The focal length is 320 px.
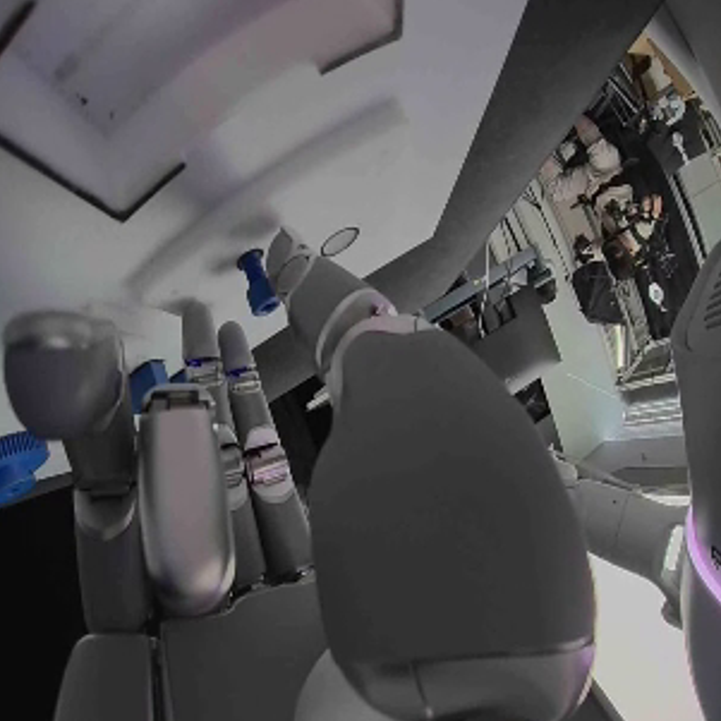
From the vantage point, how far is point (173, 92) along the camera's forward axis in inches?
1.67

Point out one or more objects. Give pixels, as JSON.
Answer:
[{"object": "toothed blue wheel", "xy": [1, 465]}]

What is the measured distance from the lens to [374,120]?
0.335ft

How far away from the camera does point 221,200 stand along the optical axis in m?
0.094

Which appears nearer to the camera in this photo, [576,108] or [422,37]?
[422,37]

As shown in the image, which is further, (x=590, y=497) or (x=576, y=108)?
(x=590, y=497)

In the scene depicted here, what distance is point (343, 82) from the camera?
3.24 inches

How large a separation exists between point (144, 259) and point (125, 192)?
5.3cm

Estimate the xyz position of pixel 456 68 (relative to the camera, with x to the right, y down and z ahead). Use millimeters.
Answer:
(37, -86, 99)

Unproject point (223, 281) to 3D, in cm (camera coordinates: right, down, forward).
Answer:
(-5.9, -2.8, 13.1)

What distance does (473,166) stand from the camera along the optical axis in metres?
0.193

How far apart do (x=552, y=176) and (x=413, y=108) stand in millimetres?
2884

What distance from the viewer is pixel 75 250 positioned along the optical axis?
0.225ft

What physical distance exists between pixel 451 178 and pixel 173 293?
16.5 centimetres

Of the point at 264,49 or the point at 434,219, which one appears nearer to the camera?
the point at 264,49

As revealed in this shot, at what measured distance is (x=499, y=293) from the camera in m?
1.479

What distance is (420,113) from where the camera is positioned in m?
0.115

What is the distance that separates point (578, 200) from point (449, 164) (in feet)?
9.703
